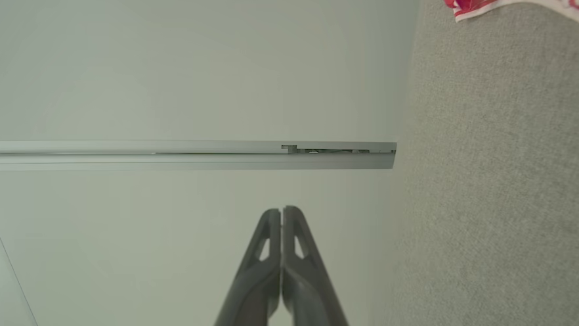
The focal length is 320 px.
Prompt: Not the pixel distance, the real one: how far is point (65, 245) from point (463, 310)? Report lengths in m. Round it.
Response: 0.94

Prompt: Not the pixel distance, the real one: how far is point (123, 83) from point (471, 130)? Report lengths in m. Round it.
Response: 0.68

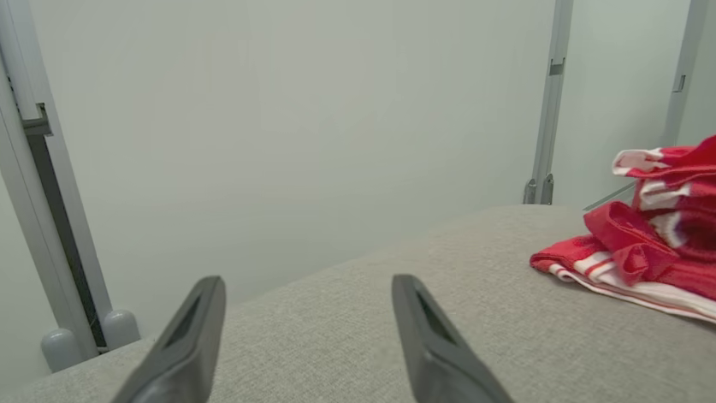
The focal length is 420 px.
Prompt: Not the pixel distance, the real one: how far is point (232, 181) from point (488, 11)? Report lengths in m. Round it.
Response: 0.62

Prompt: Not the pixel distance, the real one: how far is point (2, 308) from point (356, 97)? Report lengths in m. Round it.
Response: 0.58

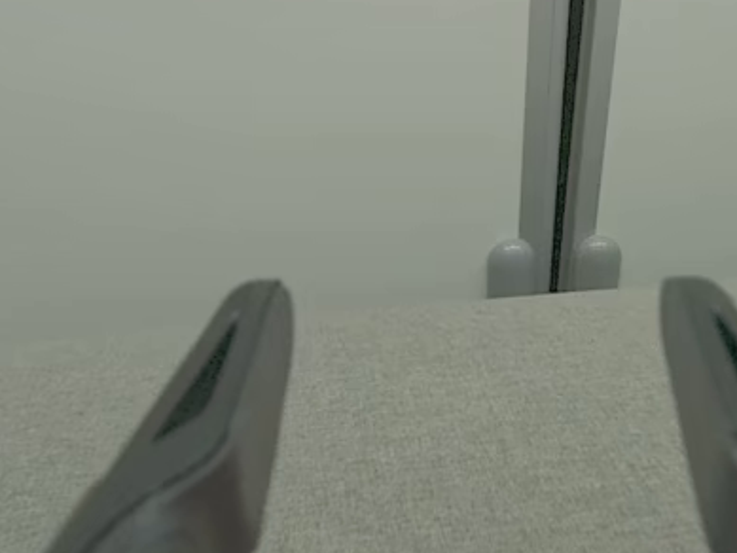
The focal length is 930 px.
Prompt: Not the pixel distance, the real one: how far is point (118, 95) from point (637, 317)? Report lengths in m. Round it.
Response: 0.43

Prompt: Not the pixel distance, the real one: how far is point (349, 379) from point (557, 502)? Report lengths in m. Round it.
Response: 0.11

